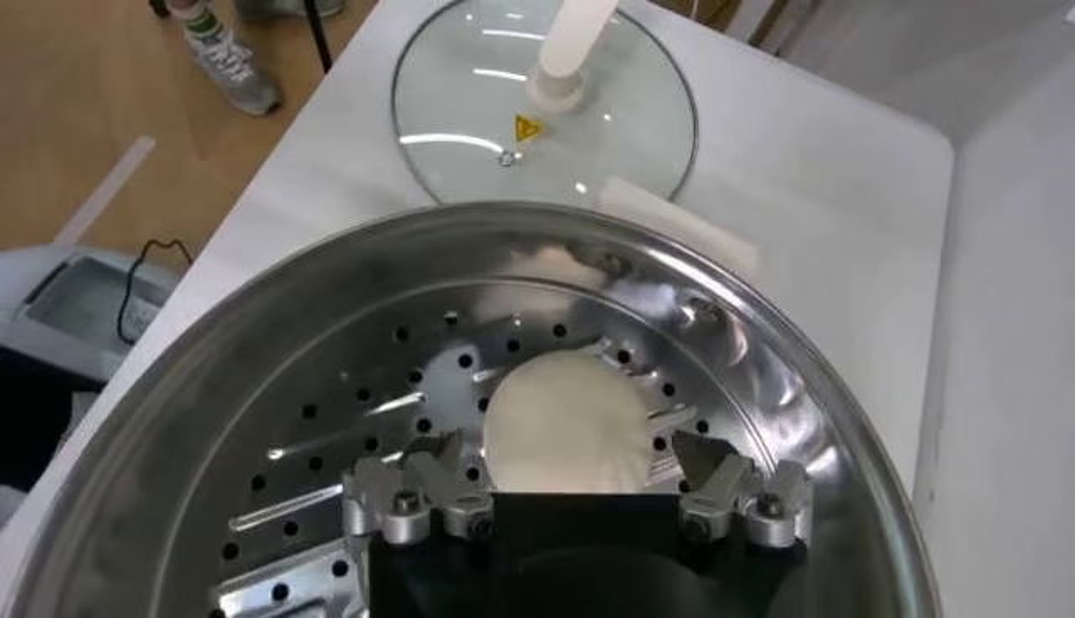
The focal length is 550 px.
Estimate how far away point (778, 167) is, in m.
0.525
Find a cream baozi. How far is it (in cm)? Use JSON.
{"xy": [568, 420], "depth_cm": 22.3}
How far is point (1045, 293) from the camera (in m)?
0.404
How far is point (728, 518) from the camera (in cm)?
14.8
